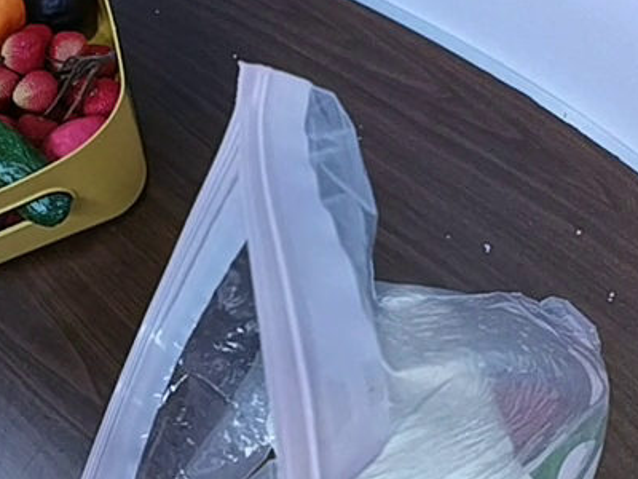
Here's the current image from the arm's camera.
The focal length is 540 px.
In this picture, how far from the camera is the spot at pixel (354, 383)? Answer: 6.5 centimetres
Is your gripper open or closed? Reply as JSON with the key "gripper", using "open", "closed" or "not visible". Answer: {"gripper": "not visible"}
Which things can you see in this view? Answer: I can see an open clear plastic bag with something inside it, and a yellow container holding red, textured fruit and other produce.
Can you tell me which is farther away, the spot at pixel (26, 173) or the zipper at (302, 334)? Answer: The spot at pixel (26, 173)
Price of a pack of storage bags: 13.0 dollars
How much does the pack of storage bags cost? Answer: 13.0 dollars
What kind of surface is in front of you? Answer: It is a dark brown surface with a wood-grain look.
